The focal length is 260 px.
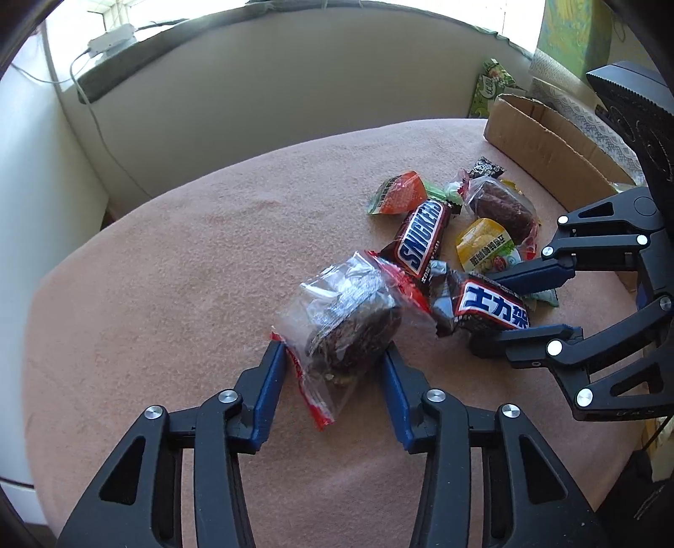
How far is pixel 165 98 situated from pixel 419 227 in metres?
0.557

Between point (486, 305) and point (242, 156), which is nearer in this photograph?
point (486, 305)

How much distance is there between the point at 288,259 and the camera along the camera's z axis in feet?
0.505

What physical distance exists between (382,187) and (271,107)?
493 millimetres

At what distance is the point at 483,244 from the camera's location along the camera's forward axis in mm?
140

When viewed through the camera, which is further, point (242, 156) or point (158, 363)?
point (242, 156)

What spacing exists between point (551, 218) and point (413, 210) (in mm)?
157

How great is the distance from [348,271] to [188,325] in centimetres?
9.6

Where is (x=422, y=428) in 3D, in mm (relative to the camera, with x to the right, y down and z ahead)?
(27, 45, 66)

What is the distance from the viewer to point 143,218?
182 mm

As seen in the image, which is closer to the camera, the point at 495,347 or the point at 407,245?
the point at 495,347

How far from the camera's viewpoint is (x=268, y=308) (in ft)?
0.448

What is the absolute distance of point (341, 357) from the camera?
0.093 metres

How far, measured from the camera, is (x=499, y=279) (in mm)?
124

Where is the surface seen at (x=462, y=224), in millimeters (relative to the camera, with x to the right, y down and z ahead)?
(94, -40, 168)

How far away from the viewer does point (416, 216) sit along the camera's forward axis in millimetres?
146

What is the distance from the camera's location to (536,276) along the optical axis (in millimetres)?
107
